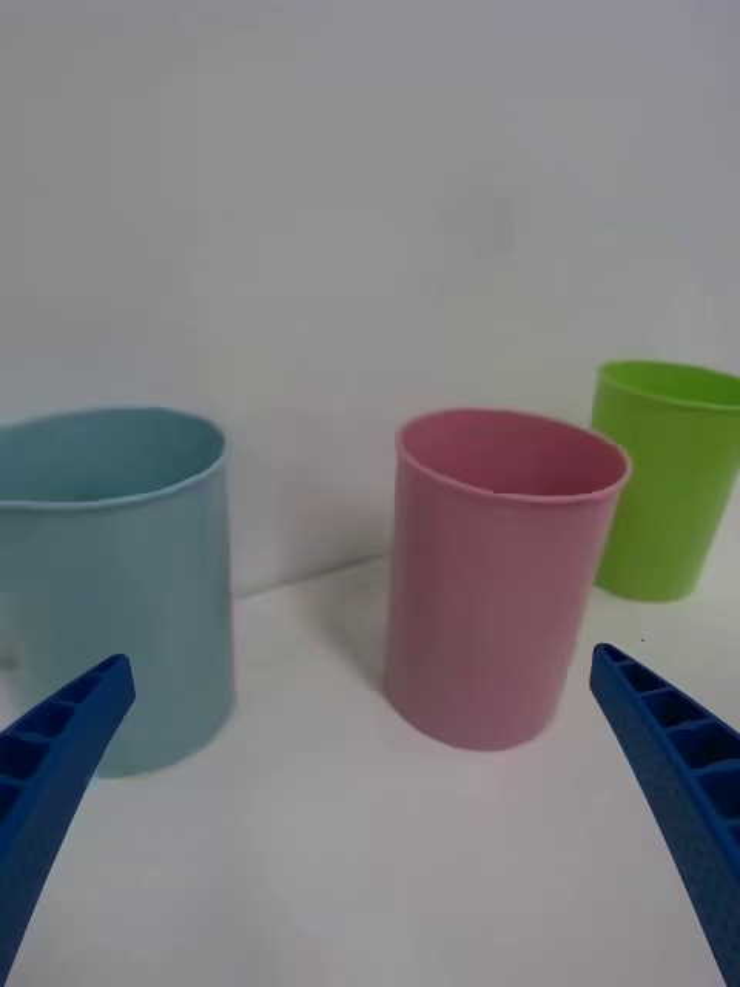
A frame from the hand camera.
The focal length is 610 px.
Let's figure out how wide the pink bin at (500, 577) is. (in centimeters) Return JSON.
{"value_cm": 14.5}
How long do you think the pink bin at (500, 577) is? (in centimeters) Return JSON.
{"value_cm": 27.0}
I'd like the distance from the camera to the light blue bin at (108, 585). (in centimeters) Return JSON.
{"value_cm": 35.4}
